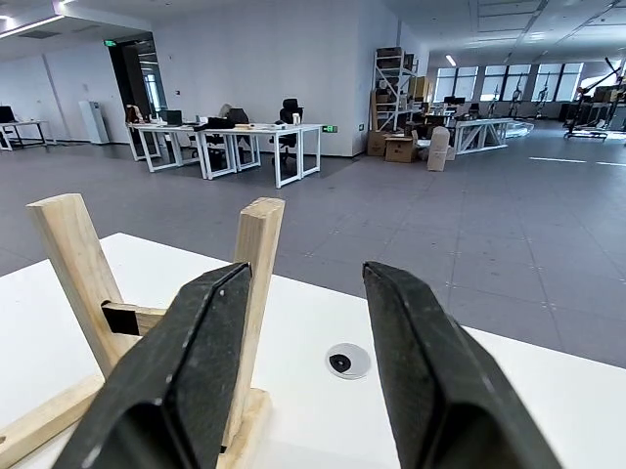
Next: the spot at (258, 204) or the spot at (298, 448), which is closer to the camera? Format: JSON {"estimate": "spot at (258, 204)"}
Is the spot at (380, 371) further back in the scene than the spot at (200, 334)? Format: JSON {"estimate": true}
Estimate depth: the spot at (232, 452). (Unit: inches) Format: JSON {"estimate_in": 10.3}
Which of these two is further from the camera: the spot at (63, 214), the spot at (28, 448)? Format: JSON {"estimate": "spot at (28, 448)"}
